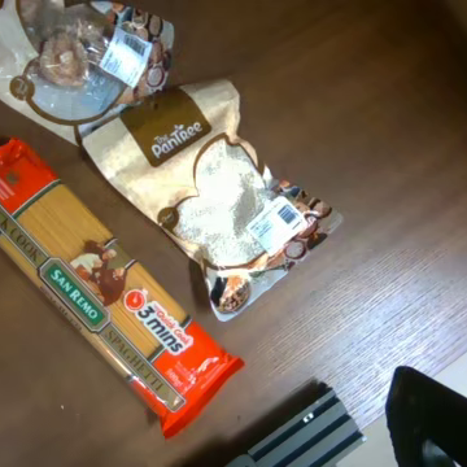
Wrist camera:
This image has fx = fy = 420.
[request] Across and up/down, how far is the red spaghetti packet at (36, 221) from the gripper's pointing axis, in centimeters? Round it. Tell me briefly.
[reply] It's 13 cm to the left and 8 cm down.
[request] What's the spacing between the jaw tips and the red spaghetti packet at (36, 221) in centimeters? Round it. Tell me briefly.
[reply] Approximately 32 cm.
